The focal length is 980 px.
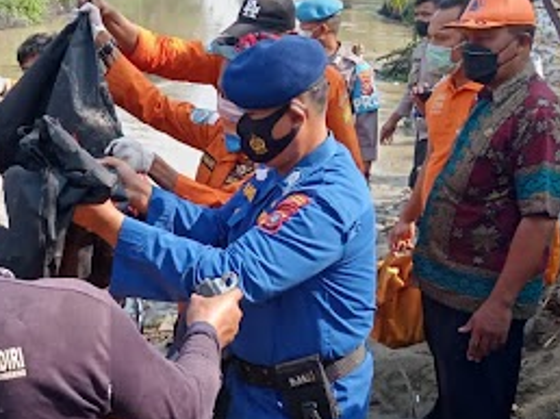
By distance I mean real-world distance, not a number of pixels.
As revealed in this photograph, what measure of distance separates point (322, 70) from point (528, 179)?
1.17m

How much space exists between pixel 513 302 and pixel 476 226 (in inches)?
12.4

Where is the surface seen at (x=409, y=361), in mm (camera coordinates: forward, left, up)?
(5460, -694, -833)

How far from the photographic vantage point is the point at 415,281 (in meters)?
3.98

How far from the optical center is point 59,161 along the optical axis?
2359 mm

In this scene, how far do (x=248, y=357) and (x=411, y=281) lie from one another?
1543mm

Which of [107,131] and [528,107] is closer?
[107,131]

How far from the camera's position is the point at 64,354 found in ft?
4.99

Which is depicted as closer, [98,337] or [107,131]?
[98,337]

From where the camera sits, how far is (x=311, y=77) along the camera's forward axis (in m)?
2.67

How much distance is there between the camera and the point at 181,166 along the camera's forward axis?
35.1ft

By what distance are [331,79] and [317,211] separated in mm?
1387

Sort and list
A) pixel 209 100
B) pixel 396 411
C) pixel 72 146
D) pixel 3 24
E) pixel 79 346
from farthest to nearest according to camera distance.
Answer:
pixel 3 24 → pixel 209 100 → pixel 396 411 → pixel 72 146 → pixel 79 346

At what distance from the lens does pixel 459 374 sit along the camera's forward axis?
3762 millimetres

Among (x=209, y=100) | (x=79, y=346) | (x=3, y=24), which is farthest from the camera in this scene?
(x=3, y=24)

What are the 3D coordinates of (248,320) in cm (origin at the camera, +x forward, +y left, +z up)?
(278, 9, -31)

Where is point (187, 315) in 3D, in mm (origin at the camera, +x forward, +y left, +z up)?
(2024, 192, -221)

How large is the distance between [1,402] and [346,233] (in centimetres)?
133

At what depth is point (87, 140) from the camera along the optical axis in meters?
2.69

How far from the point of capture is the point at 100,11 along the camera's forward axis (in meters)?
3.43

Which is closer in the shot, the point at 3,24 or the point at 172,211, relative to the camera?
the point at 172,211

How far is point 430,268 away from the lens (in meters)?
3.85

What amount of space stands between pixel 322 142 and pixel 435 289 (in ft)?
4.09
